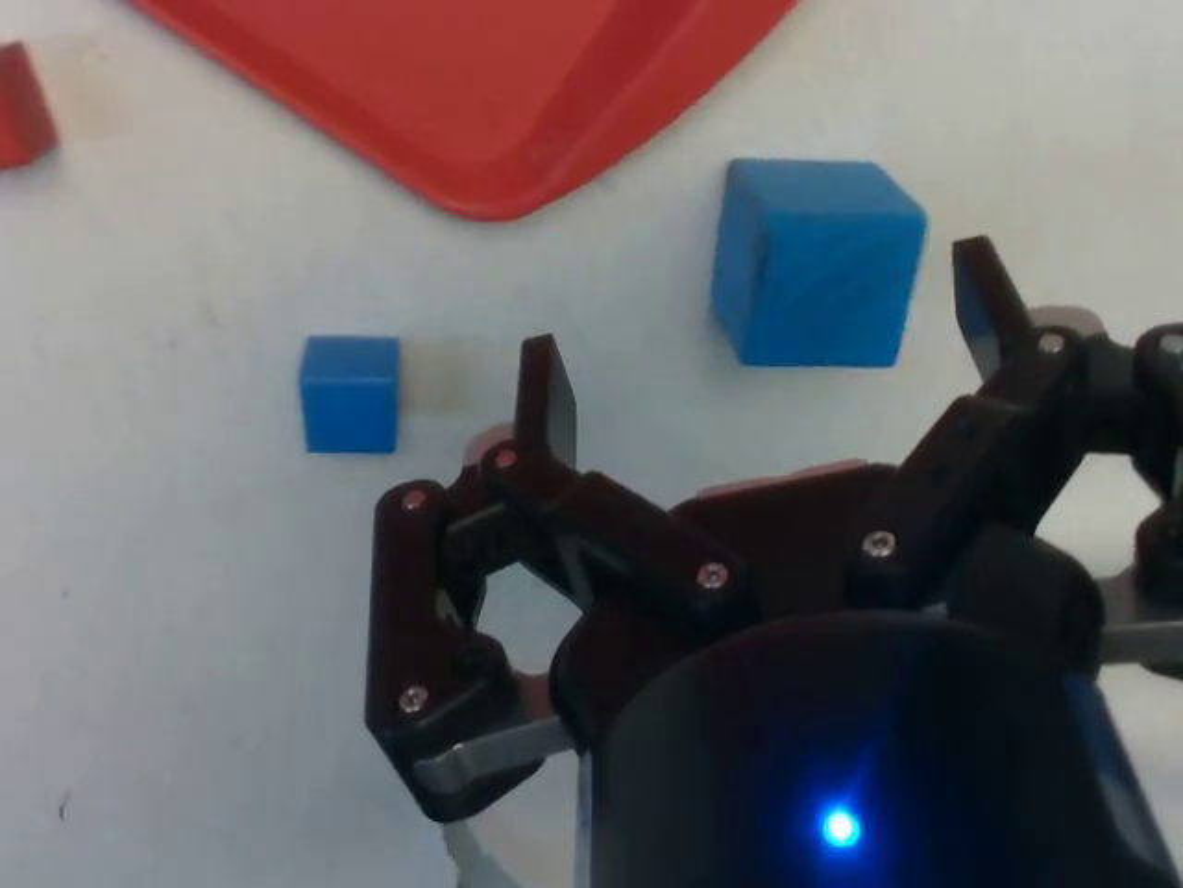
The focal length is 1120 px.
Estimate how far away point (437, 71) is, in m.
0.330
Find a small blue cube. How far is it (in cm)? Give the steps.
Location: (352, 393)
Edges: (350, 337), (350, 452)
Span in pixels = 452 - 337 = 115 px
Physical span ~ 3.8 cm
Distance = focal length * physical span / span in pixels = 1120 * 3.8 / 115 = 37.0 cm
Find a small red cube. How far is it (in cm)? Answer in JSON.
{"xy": [21, 106], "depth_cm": 31.1}
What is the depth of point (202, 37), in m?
0.307
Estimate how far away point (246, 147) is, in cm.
33.8
